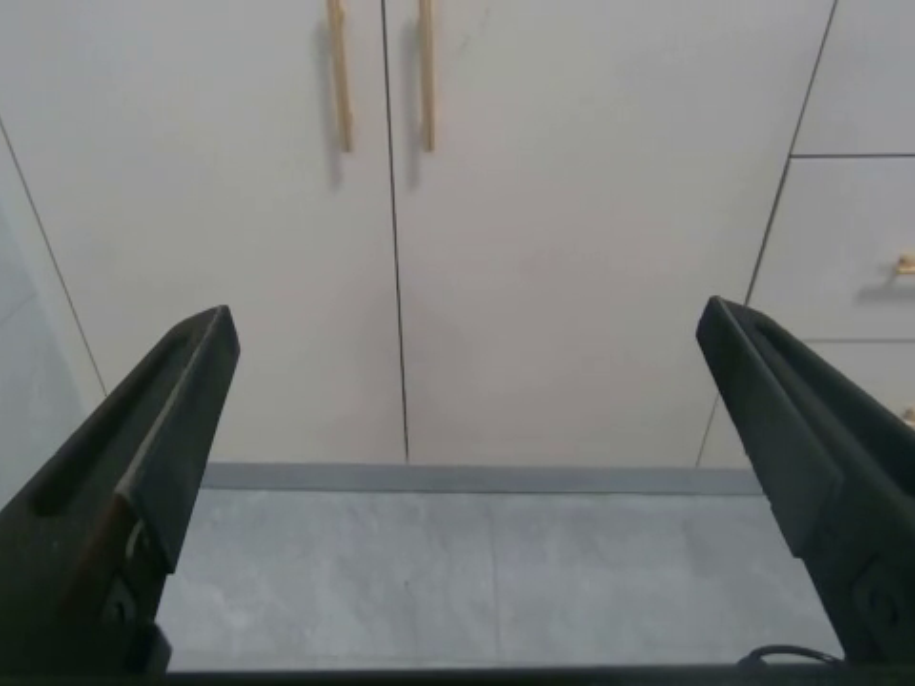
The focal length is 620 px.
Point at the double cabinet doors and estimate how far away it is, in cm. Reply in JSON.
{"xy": [380, 172], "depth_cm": 65.5}
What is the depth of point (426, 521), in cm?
95.9
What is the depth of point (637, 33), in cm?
56.7
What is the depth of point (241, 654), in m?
0.800
